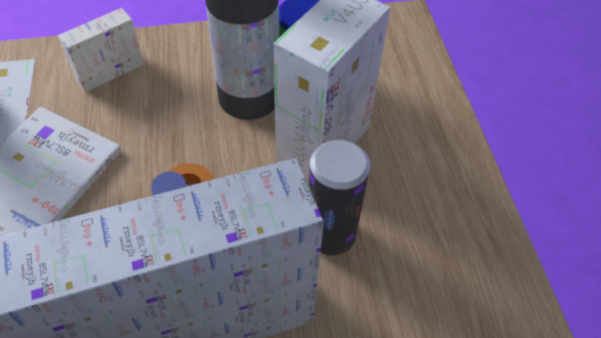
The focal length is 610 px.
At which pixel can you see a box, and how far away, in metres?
[102, 49], 0.719 metres

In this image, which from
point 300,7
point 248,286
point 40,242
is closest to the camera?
point 40,242

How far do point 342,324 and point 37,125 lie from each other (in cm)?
41.4

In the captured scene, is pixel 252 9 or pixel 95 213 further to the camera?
pixel 252 9

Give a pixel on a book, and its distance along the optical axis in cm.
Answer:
(34, 176), 66.1 cm

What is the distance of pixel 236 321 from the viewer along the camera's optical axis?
0.522m

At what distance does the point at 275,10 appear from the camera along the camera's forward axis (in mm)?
621

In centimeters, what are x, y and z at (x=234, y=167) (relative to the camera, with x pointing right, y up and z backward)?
(-7.5, 0.2, -68.8)

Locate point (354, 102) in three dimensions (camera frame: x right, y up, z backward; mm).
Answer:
(56, 69, -629)

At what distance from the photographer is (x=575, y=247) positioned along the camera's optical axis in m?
1.559

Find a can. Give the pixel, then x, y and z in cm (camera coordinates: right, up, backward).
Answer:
(339, 192), at (3.4, -2.0, -52.4)

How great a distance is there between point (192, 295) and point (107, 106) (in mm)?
365

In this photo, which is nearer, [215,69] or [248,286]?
[248,286]

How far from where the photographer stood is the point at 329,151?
53.7 centimetres

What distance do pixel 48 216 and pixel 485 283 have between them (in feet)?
1.490

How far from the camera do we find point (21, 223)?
0.627m

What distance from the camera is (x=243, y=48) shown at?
2.073 feet

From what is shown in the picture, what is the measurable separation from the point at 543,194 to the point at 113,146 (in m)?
1.304

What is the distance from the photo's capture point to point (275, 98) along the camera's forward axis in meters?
0.604

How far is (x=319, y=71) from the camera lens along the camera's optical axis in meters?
0.532
